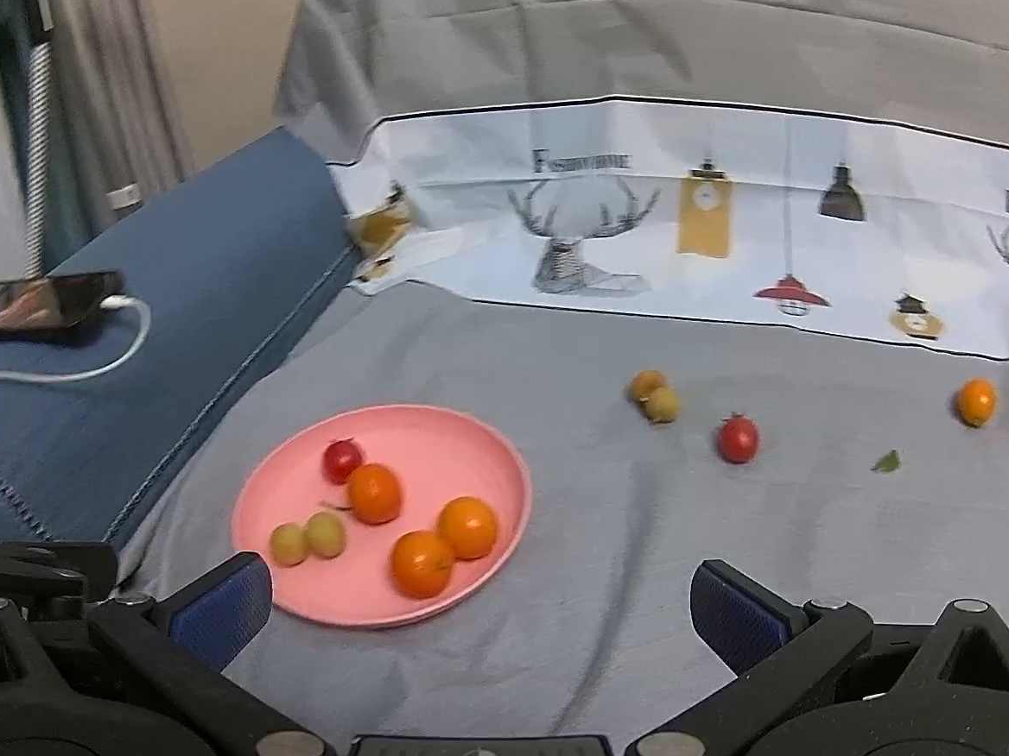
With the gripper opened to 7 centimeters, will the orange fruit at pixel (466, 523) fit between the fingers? yes
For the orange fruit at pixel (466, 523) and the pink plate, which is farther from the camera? The pink plate, by depth.
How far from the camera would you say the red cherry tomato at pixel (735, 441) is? The depth is 44.4 centimeters.
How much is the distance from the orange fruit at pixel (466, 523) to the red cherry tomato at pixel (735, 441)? Estimated: 20.6 centimeters.
